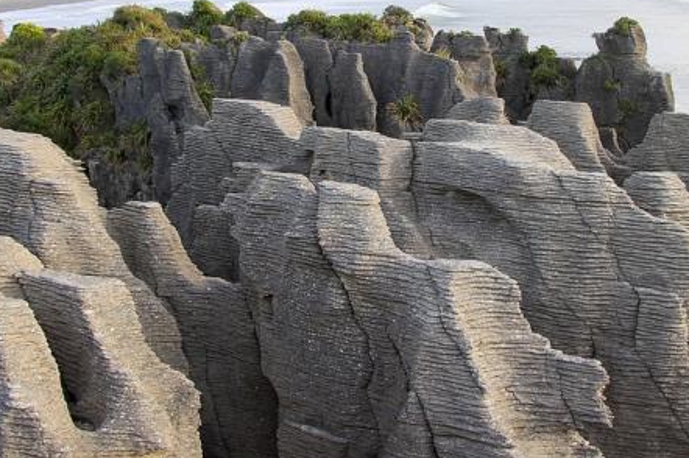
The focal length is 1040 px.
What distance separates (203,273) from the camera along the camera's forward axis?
14.8 meters

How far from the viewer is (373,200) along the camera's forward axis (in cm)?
1141

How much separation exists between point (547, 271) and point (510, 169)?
126cm

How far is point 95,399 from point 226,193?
549 cm

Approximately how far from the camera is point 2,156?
12.6 metres

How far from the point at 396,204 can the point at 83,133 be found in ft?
67.3

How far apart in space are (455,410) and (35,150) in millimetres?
6265

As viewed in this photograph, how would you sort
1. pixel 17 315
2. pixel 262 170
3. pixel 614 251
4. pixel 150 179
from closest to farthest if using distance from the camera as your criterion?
pixel 17 315 < pixel 614 251 < pixel 262 170 < pixel 150 179

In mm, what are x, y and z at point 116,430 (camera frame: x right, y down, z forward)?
(-2122, 1864, 9834)

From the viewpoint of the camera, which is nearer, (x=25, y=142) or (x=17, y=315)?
(x=17, y=315)

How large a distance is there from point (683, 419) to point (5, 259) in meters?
7.50

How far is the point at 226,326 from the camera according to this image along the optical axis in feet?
42.3

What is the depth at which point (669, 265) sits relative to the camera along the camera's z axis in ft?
37.9

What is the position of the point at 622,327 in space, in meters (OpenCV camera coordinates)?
(3.07, 1.08, 11.65)

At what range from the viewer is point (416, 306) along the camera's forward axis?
10416mm

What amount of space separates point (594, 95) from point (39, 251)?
848 inches

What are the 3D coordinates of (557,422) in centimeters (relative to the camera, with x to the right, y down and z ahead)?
(206, 186, 1028)

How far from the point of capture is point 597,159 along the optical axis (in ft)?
50.5

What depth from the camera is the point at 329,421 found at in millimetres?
11764

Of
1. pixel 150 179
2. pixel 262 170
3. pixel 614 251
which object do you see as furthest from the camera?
pixel 150 179

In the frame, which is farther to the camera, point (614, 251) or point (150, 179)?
point (150, 179)

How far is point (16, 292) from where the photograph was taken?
10858mm
